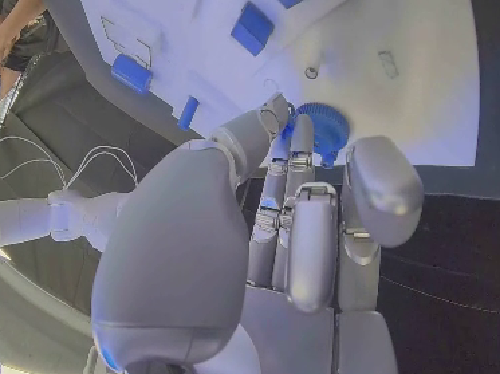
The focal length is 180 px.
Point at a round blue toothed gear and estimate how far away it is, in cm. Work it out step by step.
Position in the image: (331, 129)
Edges: (315, 102), (338, 151)
Span in pixels = √((338 − 315)² + (151 − 102)²) = 54 px
Real span ≈ 4.7 cm
Distance from the camera = focal length × real span / span in pixels = 180 × 4.7 / 54 = 15.7 cm
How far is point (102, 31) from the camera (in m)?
0.183
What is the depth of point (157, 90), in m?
0.297
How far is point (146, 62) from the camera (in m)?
0.188
